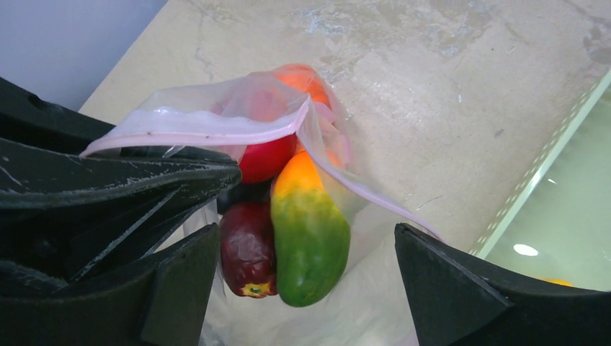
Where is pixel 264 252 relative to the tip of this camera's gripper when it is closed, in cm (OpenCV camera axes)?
(-3.5, 3.3, 9.6)

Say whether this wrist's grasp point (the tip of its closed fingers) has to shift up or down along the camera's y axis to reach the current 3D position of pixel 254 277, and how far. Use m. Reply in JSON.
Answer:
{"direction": "down", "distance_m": 0.051}

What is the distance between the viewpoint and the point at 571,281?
278mm

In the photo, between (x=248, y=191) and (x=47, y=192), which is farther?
(x=248, y=191)

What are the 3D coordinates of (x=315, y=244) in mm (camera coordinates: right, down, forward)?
(3, 47, 220)

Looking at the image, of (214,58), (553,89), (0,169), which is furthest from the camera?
(214,58)

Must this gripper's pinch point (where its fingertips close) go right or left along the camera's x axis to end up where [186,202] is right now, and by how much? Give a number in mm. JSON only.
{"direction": "left", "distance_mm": 54}

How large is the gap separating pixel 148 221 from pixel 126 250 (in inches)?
0.59

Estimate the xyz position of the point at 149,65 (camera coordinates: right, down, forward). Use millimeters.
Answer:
(-235, -161, 450)

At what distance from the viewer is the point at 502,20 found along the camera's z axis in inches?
13.17

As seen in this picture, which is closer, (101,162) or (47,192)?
(47,192)

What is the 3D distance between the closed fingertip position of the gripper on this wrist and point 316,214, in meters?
0.078

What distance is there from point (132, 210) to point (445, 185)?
0.289 m

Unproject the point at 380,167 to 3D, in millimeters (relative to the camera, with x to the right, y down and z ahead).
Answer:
(75, -11, 341)

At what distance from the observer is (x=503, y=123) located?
12.48 inches

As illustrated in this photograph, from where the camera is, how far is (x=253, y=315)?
13.75 inches

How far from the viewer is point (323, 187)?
232mm

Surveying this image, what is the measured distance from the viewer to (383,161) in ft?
1.120

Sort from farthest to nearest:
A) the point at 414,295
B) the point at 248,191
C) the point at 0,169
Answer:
1. the point at 248,191
2. the point at 414,295
3. the point at 0,169

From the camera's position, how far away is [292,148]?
10.22 inches

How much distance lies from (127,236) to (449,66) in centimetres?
34.5

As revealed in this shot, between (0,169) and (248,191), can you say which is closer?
(0,169)

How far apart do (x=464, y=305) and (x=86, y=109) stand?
1.827 feet

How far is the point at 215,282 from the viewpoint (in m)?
0.368

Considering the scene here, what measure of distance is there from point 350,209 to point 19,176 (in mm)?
197

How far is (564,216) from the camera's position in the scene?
0.946 ft

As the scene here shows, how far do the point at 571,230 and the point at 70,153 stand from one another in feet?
1.221
